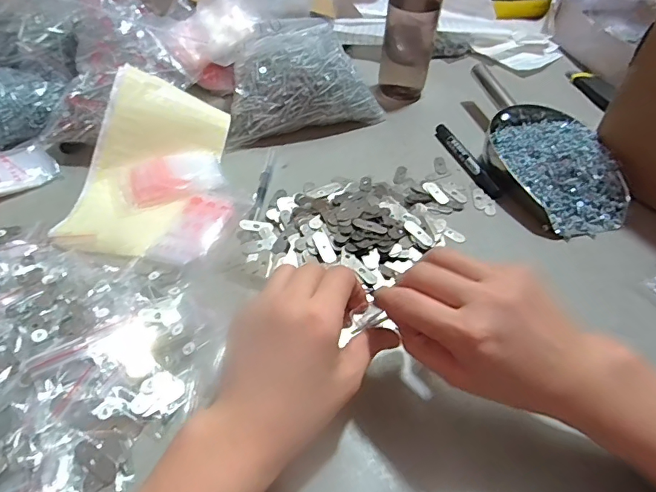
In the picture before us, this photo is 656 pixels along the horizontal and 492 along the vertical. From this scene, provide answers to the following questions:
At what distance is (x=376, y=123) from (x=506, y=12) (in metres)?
0.453

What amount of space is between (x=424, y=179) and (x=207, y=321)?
11.40 inches

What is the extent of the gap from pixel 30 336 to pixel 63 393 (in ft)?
0.172

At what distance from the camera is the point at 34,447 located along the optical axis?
0.300m

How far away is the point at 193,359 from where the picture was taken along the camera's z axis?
1.168ft

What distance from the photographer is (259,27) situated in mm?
583

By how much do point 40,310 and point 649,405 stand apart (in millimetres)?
415

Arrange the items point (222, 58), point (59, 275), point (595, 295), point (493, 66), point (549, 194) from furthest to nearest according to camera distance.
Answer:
point (493, 66) → point (222, 58) → point (549, 194) → point (595, 295) → point (59, 275)

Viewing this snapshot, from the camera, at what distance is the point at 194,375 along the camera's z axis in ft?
1.140

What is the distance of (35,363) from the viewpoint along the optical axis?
327 mm

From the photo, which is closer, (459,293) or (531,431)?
(459,293)

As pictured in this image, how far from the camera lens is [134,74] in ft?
1.613

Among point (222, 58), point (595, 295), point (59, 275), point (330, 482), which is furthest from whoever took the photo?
point (222, 58)

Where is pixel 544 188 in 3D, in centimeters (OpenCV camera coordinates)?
(22.7, -6.2, 49.1)

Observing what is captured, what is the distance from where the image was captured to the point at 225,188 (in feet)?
1.619

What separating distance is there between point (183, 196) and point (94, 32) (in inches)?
10.17

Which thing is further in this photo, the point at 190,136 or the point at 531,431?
the point at 190,136

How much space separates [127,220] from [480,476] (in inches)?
14.54

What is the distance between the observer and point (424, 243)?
1.472 feet

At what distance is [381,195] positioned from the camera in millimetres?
489

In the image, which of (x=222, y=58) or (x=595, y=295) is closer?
(x=595, y=295)

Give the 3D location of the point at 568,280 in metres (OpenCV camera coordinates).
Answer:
(0.224, 0.031, 0.441)

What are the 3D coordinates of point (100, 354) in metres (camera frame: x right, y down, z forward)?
(-0.165, 0.077, 0.337)
